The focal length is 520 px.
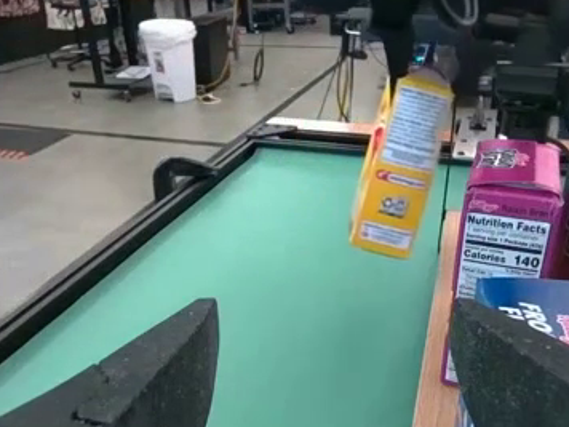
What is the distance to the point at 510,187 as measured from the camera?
23.1 centimetres

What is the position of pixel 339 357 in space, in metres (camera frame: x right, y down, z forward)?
(0.040, 0.105, 0.375)

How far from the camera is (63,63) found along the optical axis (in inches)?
171.26

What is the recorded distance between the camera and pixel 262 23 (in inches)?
176.40

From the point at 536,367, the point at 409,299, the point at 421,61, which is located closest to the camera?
the point at 536,367

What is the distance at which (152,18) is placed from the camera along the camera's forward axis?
11.714 feet

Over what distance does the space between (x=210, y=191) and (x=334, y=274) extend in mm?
227

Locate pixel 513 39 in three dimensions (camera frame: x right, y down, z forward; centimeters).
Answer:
(13.2, -10.0, 29.9)

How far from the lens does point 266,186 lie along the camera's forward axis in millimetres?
639

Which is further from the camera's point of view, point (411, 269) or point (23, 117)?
point (23, 117)

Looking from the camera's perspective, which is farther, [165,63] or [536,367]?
[165,63]

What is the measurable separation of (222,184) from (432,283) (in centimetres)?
30.2

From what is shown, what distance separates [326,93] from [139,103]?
1226 mm

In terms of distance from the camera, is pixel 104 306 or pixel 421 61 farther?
pixel 104 306

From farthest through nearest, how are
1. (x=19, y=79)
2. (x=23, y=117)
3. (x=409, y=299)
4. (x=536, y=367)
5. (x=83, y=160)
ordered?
(x=19, y=79) > (x=23, y=117) > (x=83, y=160) > (x=409, y=299) > (x=536, y=367)

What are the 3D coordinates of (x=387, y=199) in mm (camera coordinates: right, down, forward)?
(70, -10, 351)

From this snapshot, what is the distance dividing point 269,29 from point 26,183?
9.177ft

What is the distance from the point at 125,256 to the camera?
1.646ft

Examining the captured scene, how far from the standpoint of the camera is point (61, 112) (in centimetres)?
332.3

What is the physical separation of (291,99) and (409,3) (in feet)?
9.748

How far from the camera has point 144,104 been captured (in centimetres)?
338.6

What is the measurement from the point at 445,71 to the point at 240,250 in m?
0.267

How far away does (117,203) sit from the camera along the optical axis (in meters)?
2.203
